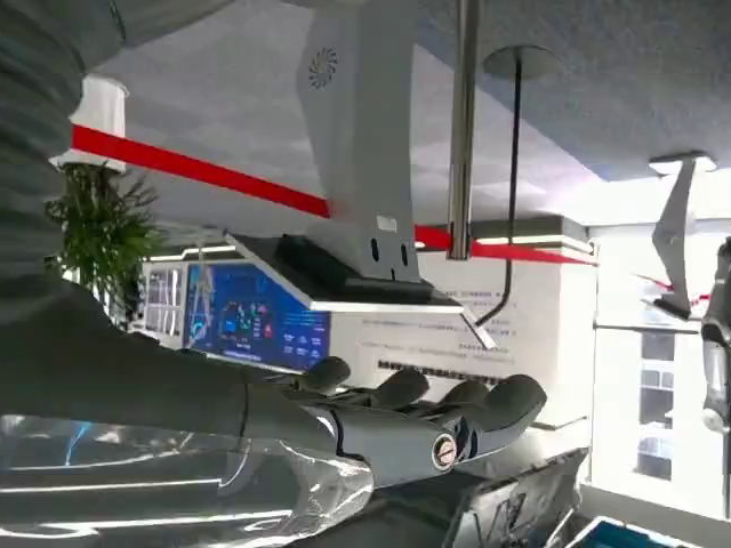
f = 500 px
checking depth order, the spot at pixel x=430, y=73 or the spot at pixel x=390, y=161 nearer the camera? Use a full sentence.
Checking the spot at pixel x=430, y=73 against the spot at pixel x=390, y=161, the one with less depth is the spot at pixel x=390, y=161.
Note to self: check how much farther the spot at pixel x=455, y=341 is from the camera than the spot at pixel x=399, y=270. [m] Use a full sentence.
The spot at pixel x=455, y=341 is more remote from the camera than the spot at pixel x=399, y=270 by 4.79 metres.
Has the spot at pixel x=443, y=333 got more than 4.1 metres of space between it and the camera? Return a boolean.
True
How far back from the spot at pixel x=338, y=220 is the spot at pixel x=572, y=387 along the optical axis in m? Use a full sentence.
The spot at pixel x=572, y=387 is farther from the camera than the spot at pixel x=338, y=220 by 4.12 metres.
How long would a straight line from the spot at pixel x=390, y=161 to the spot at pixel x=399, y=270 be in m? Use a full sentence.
The distance from the spot at pixel x=390, y=161 to the spot at pixel x=399, y=270 is 0.25 metres.
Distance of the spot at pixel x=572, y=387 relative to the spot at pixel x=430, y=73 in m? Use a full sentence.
The direct distance between the spot at pixel x=430, y=73 and the spot at pixel x=572, y=387 works out to 4.10 metres.
